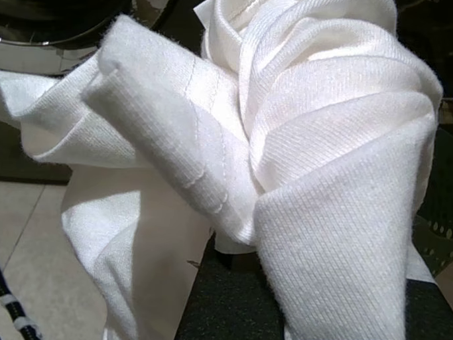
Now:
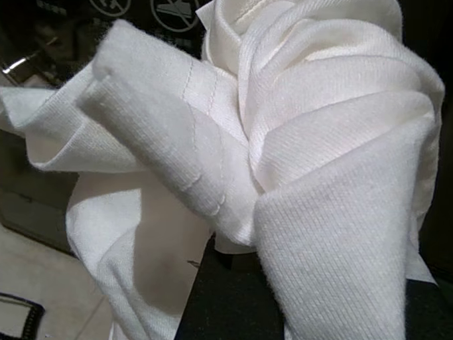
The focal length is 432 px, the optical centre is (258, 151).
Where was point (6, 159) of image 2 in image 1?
out of view
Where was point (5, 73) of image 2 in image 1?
out of view
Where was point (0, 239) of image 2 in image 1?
out of view
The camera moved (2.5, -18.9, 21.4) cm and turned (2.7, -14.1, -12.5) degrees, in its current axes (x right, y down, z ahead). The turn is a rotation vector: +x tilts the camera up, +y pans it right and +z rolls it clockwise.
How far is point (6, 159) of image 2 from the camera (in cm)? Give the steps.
In image 1: out of view, so can't triangulate
Depth ≈ 67.8 cm
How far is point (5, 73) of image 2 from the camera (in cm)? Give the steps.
In image 1: out of view, so can't triangulate
Depth ≈ 54.4 cm
